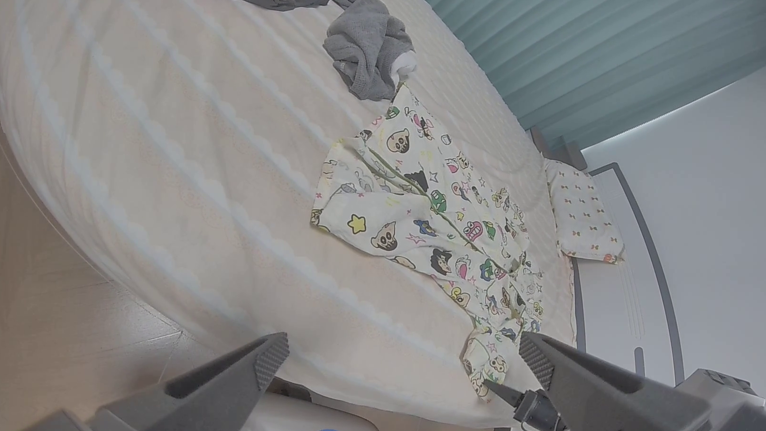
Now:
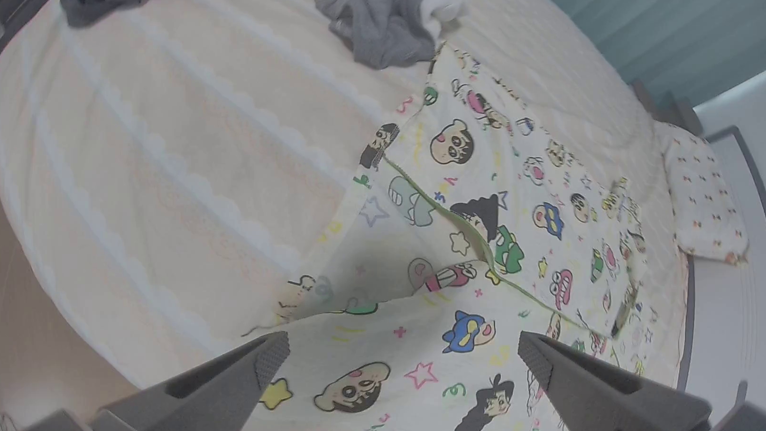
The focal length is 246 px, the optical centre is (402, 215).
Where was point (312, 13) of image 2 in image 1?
[321, 49]
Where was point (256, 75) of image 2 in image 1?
[292, 85]
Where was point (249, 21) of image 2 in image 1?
[281, 44]
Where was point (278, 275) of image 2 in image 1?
[314, 205]
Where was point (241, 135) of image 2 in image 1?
[287, 121]
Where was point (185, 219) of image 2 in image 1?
[255, 162]
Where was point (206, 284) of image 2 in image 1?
[270, 204]
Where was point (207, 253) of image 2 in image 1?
[271, 186]
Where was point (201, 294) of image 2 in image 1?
[266, 210]
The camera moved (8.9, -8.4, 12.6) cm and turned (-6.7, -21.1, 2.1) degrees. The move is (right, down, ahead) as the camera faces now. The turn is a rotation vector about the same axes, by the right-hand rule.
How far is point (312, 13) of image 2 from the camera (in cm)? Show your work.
In image 1: (321, 49)
Lens distortion: too large to triangulate
Depth by eye ≈ 22.9 cm
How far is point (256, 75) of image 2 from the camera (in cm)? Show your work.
In image 1: (292, 85)
Lens distortion: too large to triangulate
Depth by eye ≈ 18.7 cm
